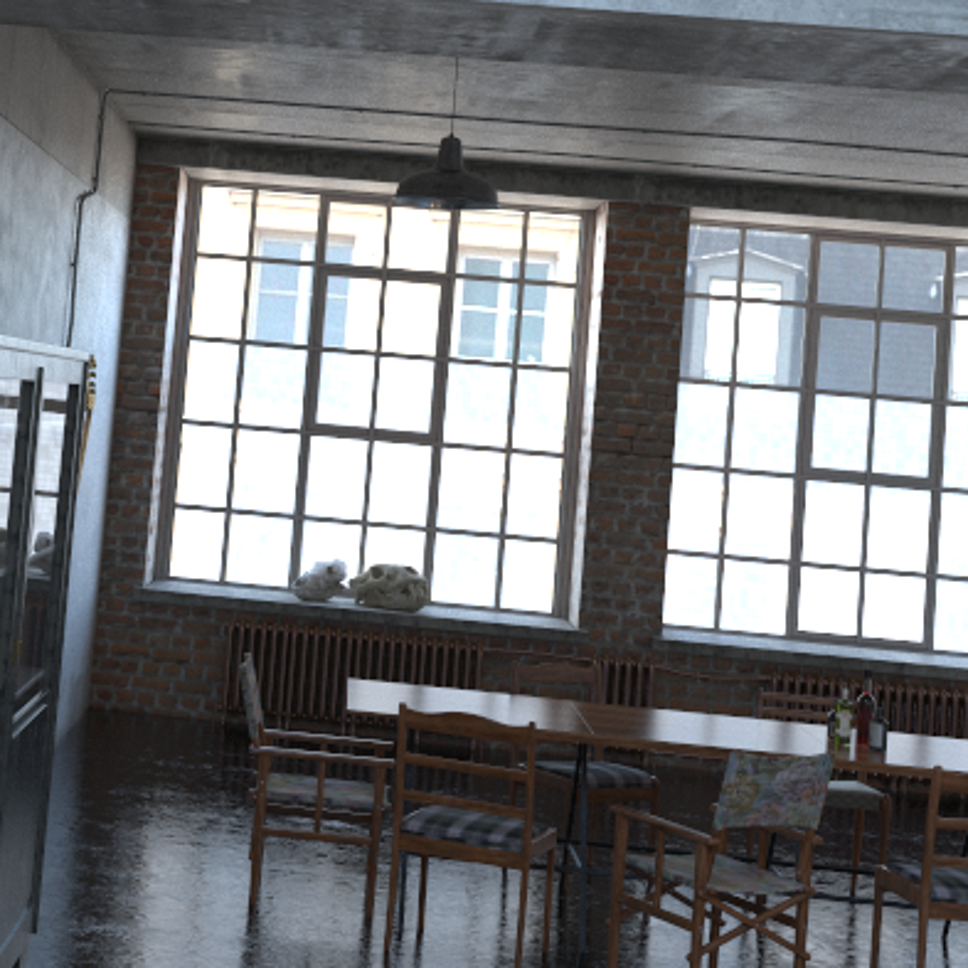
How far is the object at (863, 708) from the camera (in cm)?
961.8
